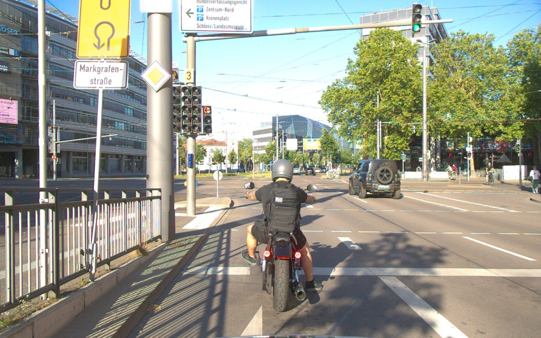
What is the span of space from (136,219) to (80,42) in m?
2.56

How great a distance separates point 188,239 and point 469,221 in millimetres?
9022

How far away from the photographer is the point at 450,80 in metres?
62.9

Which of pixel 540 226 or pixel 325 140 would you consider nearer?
pixel 540 226

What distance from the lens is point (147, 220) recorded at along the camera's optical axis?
23.6 feet

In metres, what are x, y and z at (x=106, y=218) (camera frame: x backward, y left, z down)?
(-12.51, 4.64, 1.38)

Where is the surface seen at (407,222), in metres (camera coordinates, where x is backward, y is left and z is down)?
(-13.02, -3.78, 1.55)

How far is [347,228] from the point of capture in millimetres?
11577

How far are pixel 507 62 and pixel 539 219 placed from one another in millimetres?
56820

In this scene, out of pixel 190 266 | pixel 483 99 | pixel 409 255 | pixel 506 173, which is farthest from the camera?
pixel 483 99

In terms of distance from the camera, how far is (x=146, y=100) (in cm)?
544

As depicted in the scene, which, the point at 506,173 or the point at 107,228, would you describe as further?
the point at 506,173

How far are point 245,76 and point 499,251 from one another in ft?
50.6

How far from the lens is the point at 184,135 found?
13.9m

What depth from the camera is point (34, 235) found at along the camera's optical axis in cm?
376

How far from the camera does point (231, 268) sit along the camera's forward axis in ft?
46.7

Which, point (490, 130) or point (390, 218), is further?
point (490, 130)

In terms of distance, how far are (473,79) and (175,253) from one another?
2432 inches

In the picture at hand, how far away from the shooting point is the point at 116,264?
569 centimetres

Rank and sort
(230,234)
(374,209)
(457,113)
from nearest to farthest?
(230,234) < (374,209) < (457,113)

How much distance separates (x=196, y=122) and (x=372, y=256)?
7521 mm

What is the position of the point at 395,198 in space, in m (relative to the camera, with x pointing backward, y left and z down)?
(-22.58, -6.00, 1.55)

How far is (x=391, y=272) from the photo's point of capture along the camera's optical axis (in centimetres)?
678
